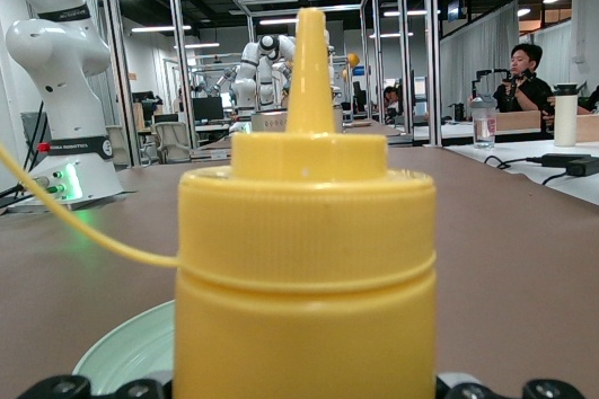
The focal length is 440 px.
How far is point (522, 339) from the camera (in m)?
0.330
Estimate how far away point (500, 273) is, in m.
0.456
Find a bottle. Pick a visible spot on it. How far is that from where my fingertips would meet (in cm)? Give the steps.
Where the fingertips would meet: pixel (320, 345), depth ~ 16.4 cm
Bottle: pixel (308, 298), depth ~ 8.2 cm
Forward = object depth - fingertip depth = 8.2 - 16.4 = -8.2 cm
Right of the fingertips ~ 0.3 cm
Down from the fingertips ~ -3.9 cm
Total distance = sqrt(forward**2 + right**2 + down**2) = sqrt((-8.2)**2 + 0.3**2 + (-3.9)**2) = 9.1 cm
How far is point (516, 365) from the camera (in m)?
0.299
